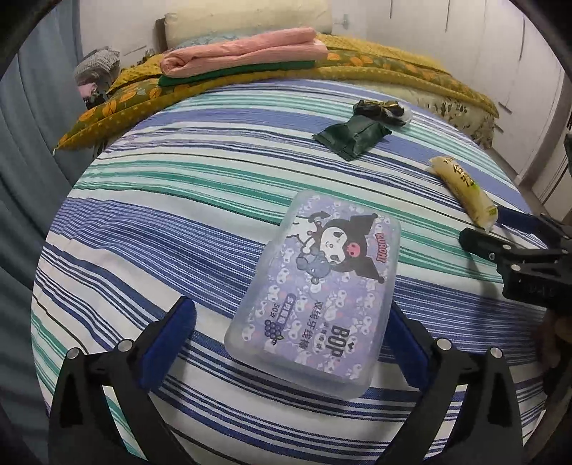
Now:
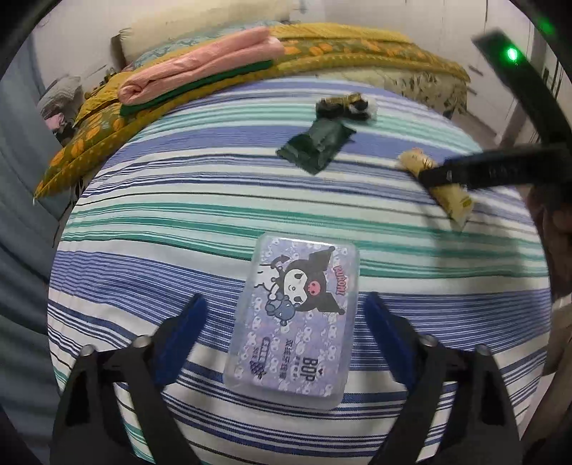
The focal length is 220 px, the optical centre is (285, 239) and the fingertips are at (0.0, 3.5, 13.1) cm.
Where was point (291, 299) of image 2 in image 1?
[327, 257]
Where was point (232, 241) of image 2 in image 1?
[259, 205]
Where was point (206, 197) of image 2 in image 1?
[236, 163]
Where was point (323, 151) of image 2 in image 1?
[359, 142]
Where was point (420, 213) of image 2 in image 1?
[448, 214]
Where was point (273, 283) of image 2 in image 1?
[309, 236]
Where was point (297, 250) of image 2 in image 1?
[339, 209]
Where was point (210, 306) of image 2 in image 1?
[223, 263]
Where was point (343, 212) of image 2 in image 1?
[375, 198]
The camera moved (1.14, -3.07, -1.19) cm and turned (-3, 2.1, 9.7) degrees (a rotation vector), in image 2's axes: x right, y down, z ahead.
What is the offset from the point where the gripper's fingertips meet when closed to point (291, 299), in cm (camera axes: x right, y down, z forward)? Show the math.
Match in image 1: (327, 257)
Lens distortion: small
With the camera's turn undone = (327, 257) rotated by (3, -2.1, -9.7) degrees = (320, 239)
Parallax in y = 239 - 299 = -60 px
Pixels from centre = 239 - 239 = 0 px
Depth = (focal length * move down - pixels from centre * move ahead) / parallax = (220 * (-3.07) - 0 * (-1.19)) / (-60) = (-675.4 - 0) / (-60) = -675.4 / (-60) = 11.3 cm
Right of the camera: about 0.4 cm
Down from the camera: about 3.2 cm
From the fingertips = (right, down, depth) - fingertips = (0.4, 3.2, 11.3) - (0.0, 3.5, 13.1) = (0.4, -0.3, -1.8) cm
Is that point where the fingertips would close? yes
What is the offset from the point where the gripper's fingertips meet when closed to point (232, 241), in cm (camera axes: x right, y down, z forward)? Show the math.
Match in image 1: (259, 205)
Lens distortion: small
With the camera's turn undone = (259, 205) rotated by (3, -2.1, -9.7) degrees = (244, 199)
Parallax in y = 199 - 241 = -42 px
Pixels from centre = 199 - 239 = -40 px
Depth = (focal length * move down - pixels from centre * move ahead) / parallax = (220 * (-3.07) - (-40) * (-1.19)) / (-42) = (-675.4 - 47.6) / (-42) = -723 / (-42) = 17.2 cm
Right of the camera = (x - centre x) * depth / focal length = (232 - 285) * 17.2 / 220 = -4.1 cm
Down from the camera = (y - centre y) * depth / focal length = (241 - 239) * 17.2 / 220 = 0.2 cm
From the fingertips = (right, down, depth) - fingertips = (-4.1, 0.2, 17.2) - (0.0, 3.5, 13.1) = (-4.1, -3.3, 4.1) cm
Is that point where the fingertips would close? no
